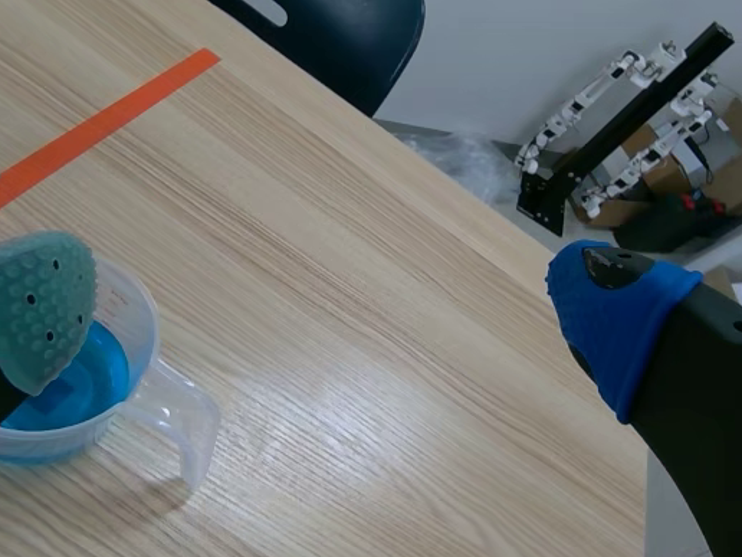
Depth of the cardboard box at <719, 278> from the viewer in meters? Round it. 1.87 m
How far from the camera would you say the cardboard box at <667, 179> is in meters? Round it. 1.93 m
